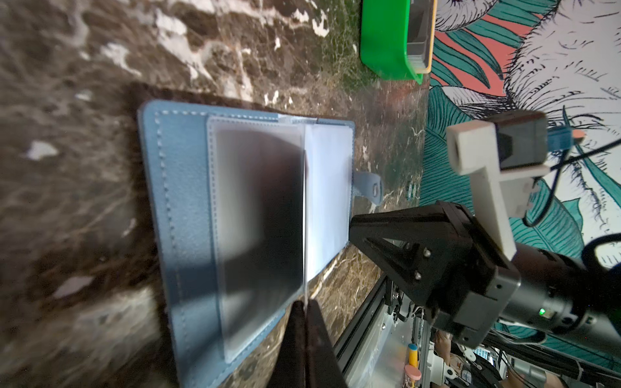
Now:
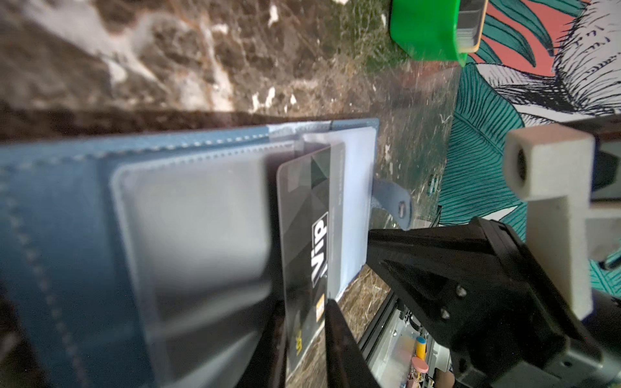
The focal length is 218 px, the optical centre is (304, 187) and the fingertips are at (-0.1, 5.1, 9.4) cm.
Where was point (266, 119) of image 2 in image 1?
[273, 111]
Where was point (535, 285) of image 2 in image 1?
[479, 240]
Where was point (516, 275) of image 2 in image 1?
[464, 234]
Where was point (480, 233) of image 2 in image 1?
[439, 209]
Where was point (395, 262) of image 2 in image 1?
[376, 241]
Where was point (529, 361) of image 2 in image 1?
[474, 291]
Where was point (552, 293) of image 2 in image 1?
[490, 243]
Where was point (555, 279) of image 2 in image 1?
[491, 233]
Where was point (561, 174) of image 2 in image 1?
[479, 151]
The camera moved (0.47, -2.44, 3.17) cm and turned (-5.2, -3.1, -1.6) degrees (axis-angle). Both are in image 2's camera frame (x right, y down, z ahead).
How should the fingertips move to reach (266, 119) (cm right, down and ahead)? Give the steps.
Same point in image 1: (273, 111)
Lens distortion: small, but non-square pixels can throw off triangulation
Depth by eye: about 8.0 cm
Right of the camera: about -1.4 cm
Down from the camera: about -2.3 cm
Offset = (right, down, depth) - fingertips = (-1.4, -2.3, 8.0) - (-0.1, 5.1, 9.4) = (-1.3, -7.4, -1.4) cm
Would closing now pinch that exact spot? no
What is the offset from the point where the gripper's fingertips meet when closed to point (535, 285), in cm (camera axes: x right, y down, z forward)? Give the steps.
Same point in image 1: (479, 240)
Lens distortion: small
Without the rotation = (479, 240) rotated by (5.2, 3.1, 1.6) degrees = (494, 227)
Shift in y = 227 - 285 = -58 px
Pixels from centre = 227 - 187 = 40 px
Depth = (focal length * move down - pixels from centre * move ahead) / shift = (218 * (-2.44) - 40 * 3.17) / (-58) = (-531.92 - 126.8) / (-58) = -658.72 / (-58) = 11.4 cm
Right of the camera: about 12.1 cm
Down from the camera: about 4.8 cm
Offset = (right, down, depth) - fingertips = (12.1, 4.8, 11.4) - (-0.1, 5.1, 9.4) = (12.2, -0.3, 2.0) cm
Would closing now pinch that exact spot? no
